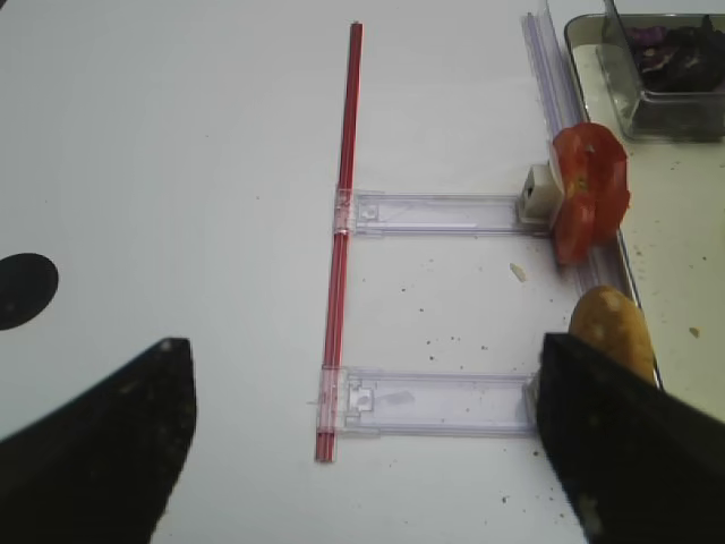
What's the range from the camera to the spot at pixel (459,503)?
28.1 cm
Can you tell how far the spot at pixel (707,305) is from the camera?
33.3 cm
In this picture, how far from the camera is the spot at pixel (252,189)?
38.4 cm
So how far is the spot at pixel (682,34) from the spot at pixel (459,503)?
37.2 cm
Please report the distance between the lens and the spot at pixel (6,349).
32.7 cm
